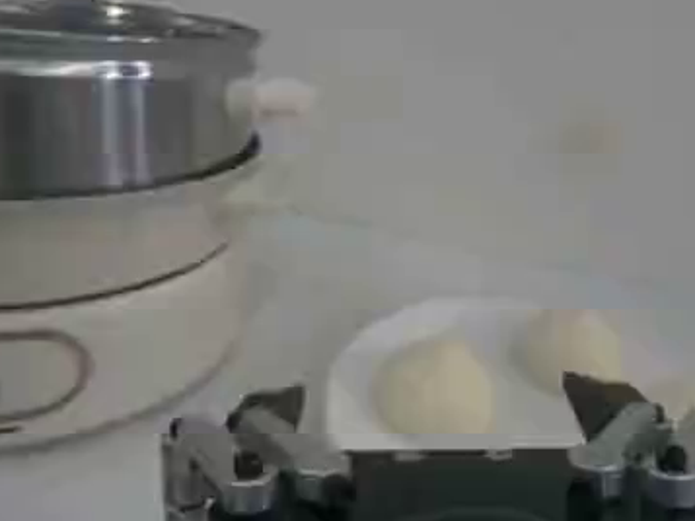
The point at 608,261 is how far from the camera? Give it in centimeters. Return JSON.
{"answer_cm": 67.9}
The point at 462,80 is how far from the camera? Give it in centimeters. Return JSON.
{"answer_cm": 65.6}
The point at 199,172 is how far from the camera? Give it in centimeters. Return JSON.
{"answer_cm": 35.6}
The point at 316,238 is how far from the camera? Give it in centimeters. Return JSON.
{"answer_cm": 74.9}
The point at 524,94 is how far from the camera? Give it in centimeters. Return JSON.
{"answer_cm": 64.5}
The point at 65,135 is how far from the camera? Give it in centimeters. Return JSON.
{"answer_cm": 29.8}
